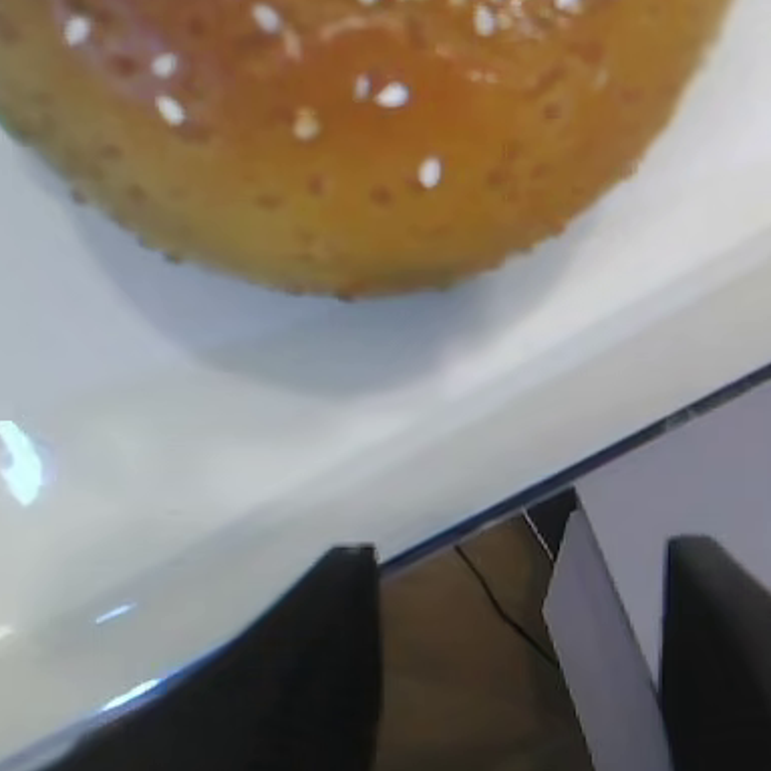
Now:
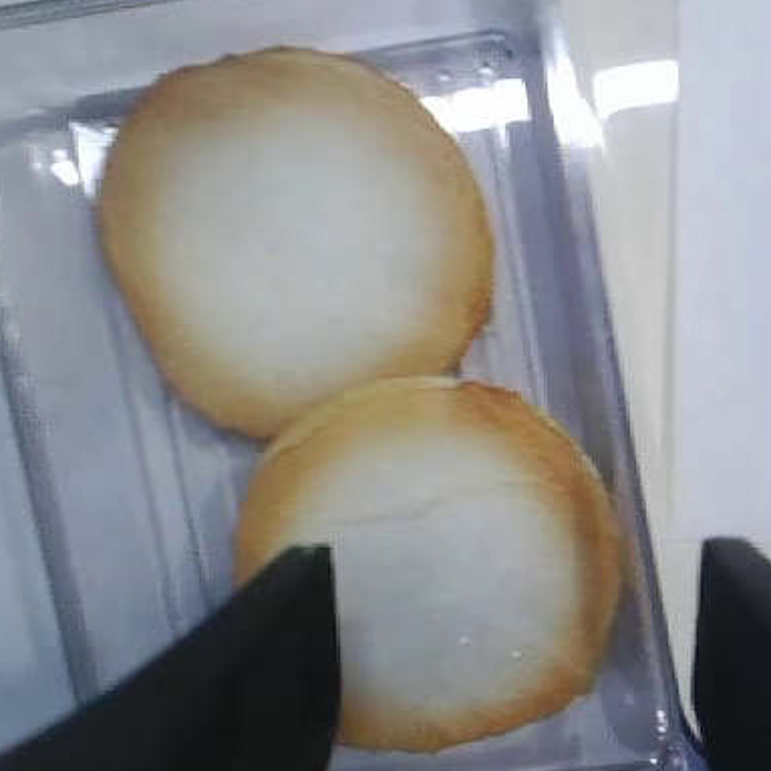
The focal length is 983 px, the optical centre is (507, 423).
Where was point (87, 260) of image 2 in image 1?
out of view
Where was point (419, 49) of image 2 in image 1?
out of view
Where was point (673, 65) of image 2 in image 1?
out of view
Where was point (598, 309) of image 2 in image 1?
out of view
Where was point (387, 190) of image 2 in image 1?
out of view
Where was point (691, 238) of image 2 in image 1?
out of view
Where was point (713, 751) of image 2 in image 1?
on the gripper
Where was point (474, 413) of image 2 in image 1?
out of view
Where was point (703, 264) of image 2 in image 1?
out of view
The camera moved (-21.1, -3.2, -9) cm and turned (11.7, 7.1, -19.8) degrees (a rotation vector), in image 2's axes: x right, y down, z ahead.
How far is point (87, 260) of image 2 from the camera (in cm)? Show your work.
In image 1: out of view, so can't triangulate
Depth by eye ≈ 26.5 cm
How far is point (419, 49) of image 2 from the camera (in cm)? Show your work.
In image 1: out of view, so can't triangulate
Depth by eye ≈ 25.6 cm
